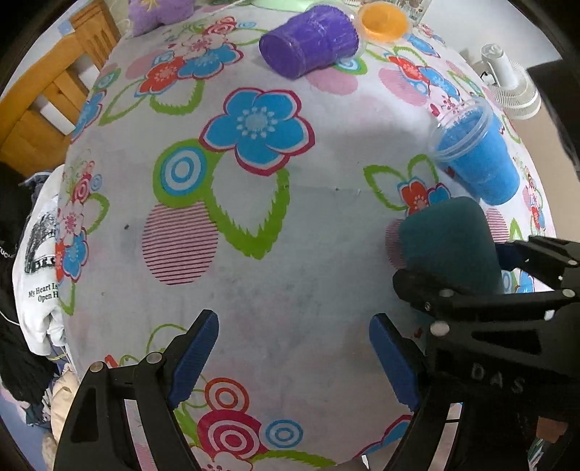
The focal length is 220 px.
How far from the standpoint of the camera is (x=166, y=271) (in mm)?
130

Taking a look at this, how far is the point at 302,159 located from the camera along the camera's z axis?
0.15 metres

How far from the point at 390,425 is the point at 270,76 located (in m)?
0.32

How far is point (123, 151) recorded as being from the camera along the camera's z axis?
139 mm

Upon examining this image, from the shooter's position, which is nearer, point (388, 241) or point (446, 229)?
point (446, 229)

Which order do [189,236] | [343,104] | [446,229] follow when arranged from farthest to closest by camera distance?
1. [343,104]
2. [189,236]
3. [446,229]

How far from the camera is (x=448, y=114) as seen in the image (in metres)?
0.18

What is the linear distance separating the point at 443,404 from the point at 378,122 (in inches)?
7.90

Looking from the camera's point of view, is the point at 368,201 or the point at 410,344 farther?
the point at 368,201

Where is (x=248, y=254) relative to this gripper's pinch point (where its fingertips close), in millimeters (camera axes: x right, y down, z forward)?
(-26, -33, 6)

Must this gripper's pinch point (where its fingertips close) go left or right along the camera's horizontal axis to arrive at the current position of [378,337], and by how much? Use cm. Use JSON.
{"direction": "right", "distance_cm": 4.4}

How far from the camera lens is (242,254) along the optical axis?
0.14 meters

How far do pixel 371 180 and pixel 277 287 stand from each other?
10.1cm

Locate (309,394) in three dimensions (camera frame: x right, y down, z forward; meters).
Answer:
(0.012, 0.094, 0.126)

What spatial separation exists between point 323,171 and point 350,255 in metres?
0.06

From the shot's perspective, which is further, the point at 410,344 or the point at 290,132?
the point at 290,132

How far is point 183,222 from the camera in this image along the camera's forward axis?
0.445ft

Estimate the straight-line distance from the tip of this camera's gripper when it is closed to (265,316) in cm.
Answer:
1.6

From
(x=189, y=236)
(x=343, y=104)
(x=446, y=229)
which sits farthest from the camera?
(x=343, y=104)

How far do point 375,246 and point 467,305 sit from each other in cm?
8.0

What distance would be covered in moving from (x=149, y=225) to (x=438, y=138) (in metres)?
0.27

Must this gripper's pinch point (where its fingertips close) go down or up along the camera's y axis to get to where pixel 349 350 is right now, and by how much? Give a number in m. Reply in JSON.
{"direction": "down", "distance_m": 0.029}

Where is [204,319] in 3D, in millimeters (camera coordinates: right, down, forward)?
(-43, 33, 101)

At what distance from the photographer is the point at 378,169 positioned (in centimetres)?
15.3

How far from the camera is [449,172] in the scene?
6.32 inches

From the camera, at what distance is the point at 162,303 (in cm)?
12.6

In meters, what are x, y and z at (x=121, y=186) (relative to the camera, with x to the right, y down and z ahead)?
(-0.137, -0.053, 0.134)
